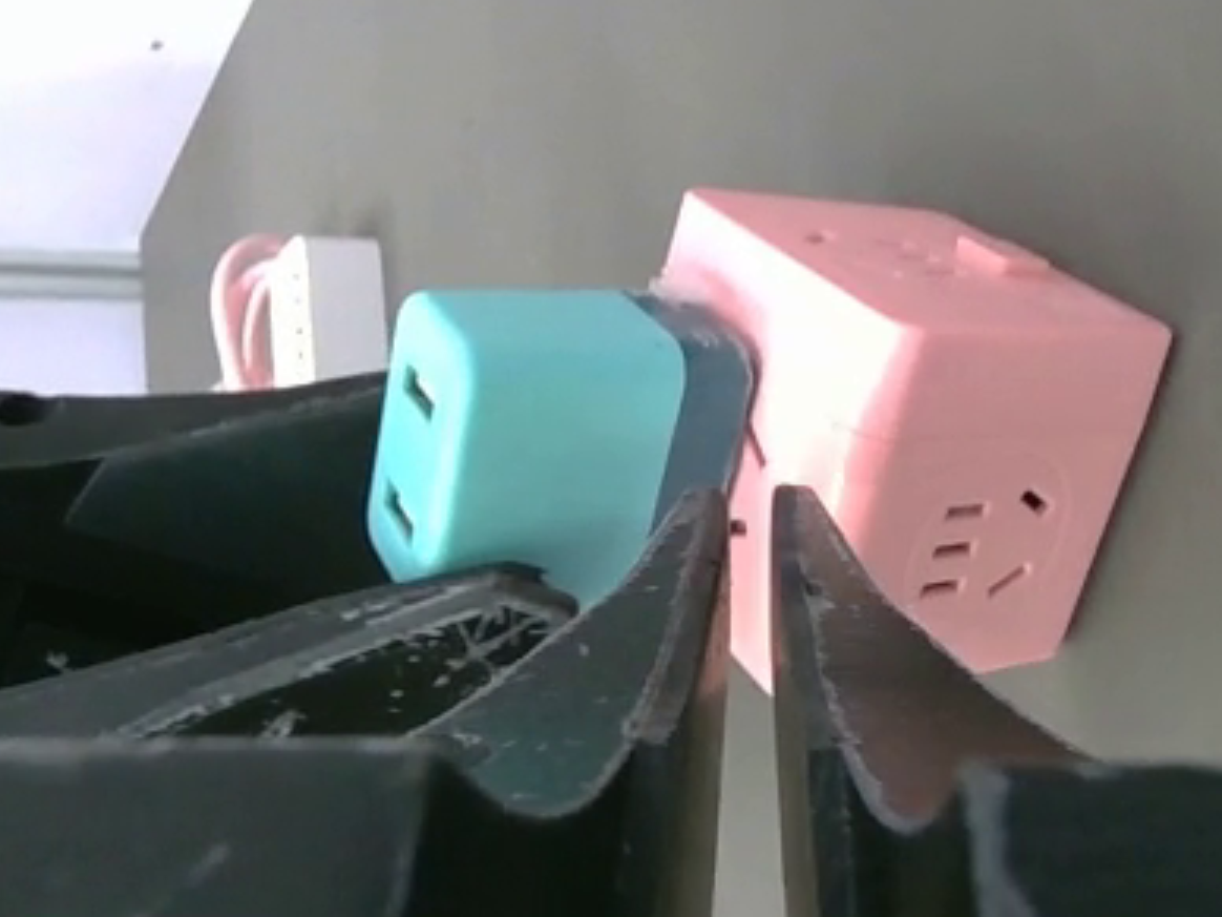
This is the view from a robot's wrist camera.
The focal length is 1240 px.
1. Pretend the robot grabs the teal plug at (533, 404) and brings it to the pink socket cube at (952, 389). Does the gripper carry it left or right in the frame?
right
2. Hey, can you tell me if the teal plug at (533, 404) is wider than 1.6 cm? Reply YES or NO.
YES
